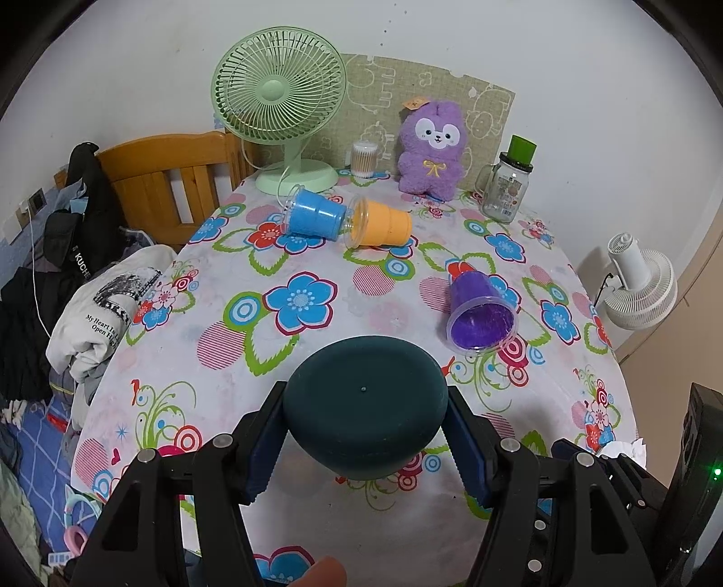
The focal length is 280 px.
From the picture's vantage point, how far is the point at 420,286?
35.4cm

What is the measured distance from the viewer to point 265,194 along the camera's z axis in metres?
0.483

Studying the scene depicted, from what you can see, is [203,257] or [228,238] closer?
[203,257]

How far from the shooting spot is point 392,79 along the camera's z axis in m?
0.424

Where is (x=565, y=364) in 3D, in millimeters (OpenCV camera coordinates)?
(267, 66, 294)

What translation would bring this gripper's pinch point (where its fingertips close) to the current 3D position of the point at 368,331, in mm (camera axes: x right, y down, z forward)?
(6, -17, 170)

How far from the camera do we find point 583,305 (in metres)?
0.379

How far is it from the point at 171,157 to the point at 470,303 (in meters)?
0.775

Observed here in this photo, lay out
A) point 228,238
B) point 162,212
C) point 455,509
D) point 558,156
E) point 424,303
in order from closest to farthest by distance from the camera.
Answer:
point 455,509
point 424,303
point 228,238
point 558,156
point 162,212

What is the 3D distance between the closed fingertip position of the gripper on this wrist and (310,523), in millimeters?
142

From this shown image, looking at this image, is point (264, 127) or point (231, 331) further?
point (264, 127)

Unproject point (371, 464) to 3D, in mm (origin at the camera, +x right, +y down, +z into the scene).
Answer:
(3, 50, 84)

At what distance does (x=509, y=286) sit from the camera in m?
0.379

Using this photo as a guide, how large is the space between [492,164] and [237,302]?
62.2cm

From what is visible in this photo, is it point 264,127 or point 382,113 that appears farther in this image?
point 382,113

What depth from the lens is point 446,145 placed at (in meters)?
0.456

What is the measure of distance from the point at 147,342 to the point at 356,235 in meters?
0.315

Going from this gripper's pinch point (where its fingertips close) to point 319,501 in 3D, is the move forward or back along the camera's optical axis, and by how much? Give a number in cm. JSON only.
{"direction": "forward", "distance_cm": 5.4}

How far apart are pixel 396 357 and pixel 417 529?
17.3 cm

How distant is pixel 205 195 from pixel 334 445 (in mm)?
778

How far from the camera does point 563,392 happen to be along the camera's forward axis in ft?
0.876

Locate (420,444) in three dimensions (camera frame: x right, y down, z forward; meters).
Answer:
(0.020, 0.045, 0.088)

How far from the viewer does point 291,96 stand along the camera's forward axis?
0.309 meters

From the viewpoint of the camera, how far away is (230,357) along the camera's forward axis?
26.0 cm

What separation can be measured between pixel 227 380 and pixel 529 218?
2.275 ft

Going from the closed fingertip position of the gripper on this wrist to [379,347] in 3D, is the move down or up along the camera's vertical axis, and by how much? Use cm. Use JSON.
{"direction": "up", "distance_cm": 2.1}

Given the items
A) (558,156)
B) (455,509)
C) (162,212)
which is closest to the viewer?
(455,509)
